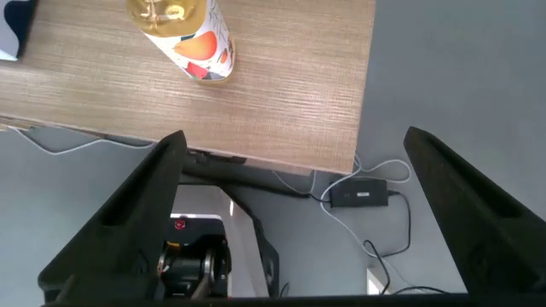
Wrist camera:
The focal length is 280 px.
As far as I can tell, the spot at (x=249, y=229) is 85.6 cm from the camera.
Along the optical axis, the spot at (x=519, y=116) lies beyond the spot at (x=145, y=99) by 64.8 cm.
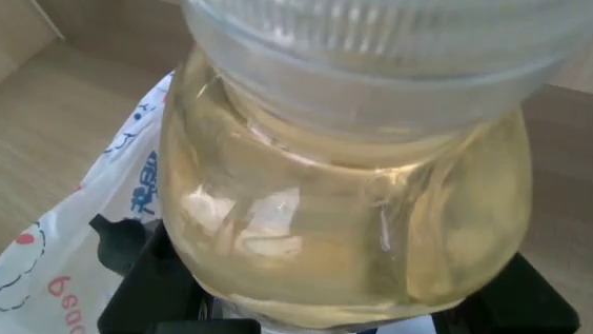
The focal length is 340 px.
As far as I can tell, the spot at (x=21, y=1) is 50.5 cm from the camera.
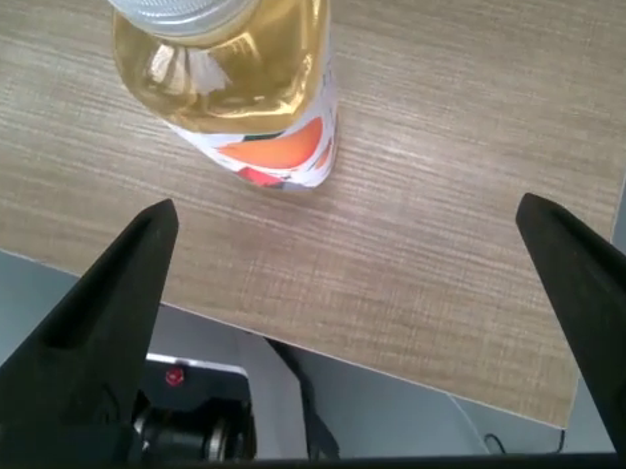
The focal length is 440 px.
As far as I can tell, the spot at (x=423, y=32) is 26.6 cm from the camera.
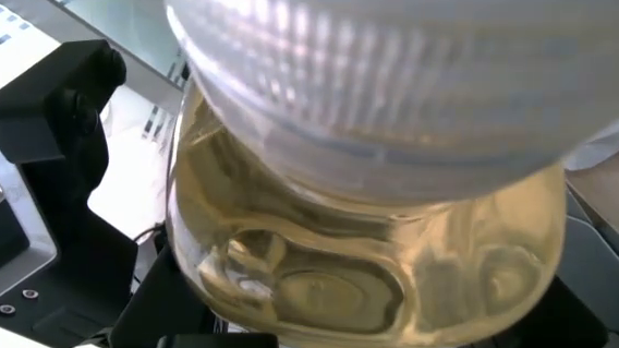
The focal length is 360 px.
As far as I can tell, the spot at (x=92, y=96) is 15.9 cm from the camera.
